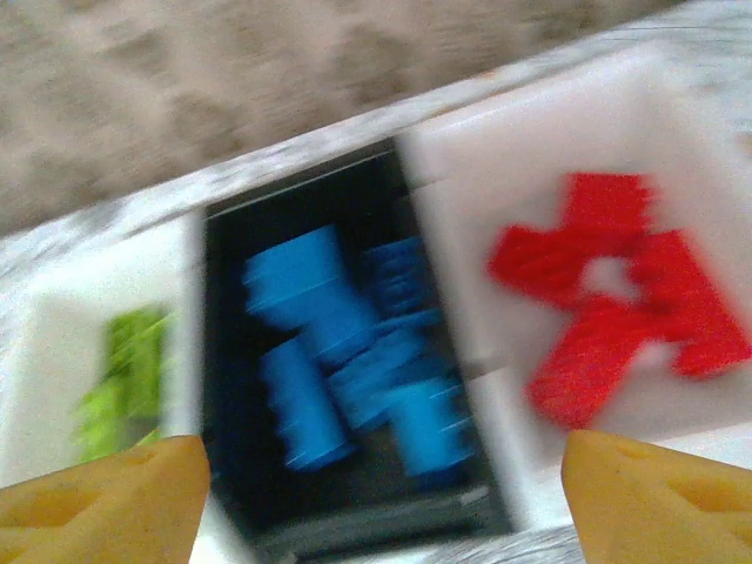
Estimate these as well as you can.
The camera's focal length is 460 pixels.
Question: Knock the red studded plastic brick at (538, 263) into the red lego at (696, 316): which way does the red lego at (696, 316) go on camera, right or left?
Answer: Right

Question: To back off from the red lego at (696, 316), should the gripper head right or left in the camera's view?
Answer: Left

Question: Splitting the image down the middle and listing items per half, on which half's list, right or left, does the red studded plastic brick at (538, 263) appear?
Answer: Right

